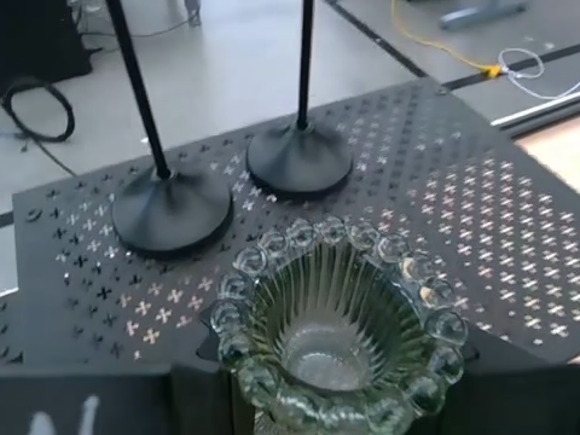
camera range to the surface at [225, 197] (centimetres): 22
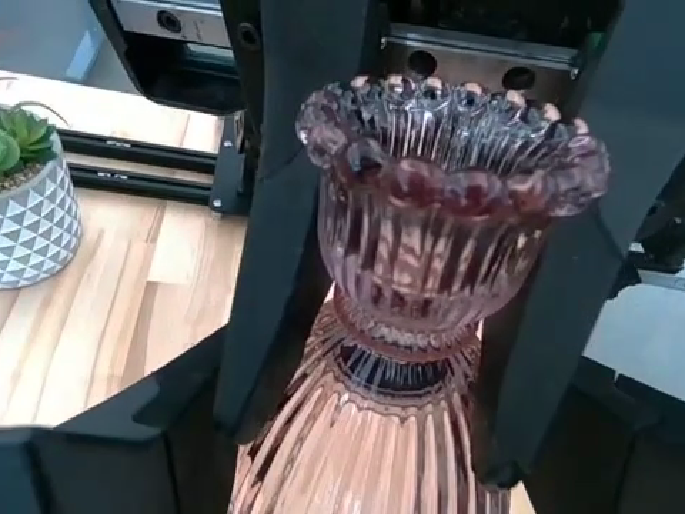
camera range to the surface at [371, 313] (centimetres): 7
